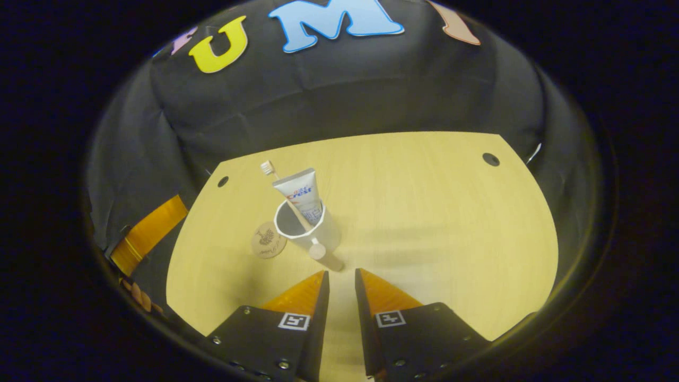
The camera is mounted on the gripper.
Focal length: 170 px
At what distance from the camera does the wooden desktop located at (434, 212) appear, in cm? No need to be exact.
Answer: 27 cm
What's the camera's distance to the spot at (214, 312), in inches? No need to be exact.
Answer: 9 in
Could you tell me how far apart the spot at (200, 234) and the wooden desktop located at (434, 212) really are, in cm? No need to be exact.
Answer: 58 cm
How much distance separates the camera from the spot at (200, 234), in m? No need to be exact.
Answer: 0.39 m
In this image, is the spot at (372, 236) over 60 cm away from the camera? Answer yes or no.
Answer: no
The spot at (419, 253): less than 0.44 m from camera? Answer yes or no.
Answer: yes
